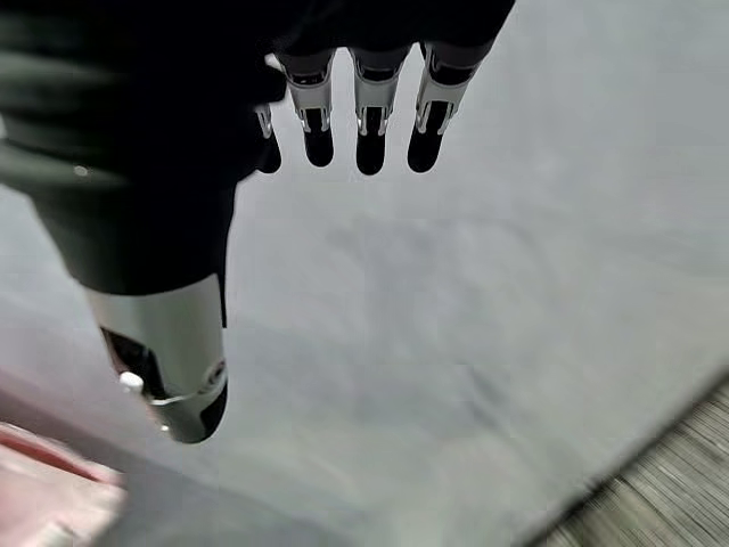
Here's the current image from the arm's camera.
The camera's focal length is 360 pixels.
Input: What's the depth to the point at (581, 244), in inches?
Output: 13.6 inches
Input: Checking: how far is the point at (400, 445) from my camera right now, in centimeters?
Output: 37.7 centimeters
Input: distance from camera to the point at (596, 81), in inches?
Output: 11.7 inches
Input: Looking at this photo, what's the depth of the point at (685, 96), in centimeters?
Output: 32.1 centimeters
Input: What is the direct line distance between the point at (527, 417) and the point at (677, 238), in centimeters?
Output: 24.2 centimeters
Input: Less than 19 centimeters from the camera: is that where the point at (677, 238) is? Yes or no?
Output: No
